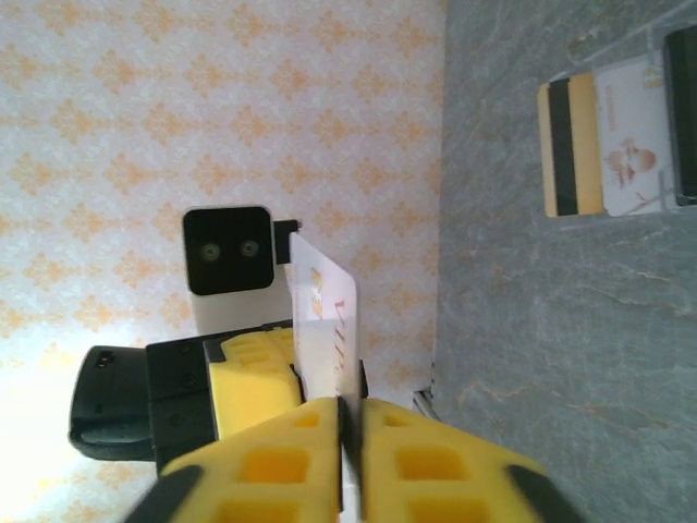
The correct sideways move for the gripper to avoid the pale printed card at (632,136) is to the left.
the way the brown card at (567,145) has to move sideways to be horizontally centred in the shot: left.
Gripper direction (vertical, image) to get closer to the brown card at (567,145): up.
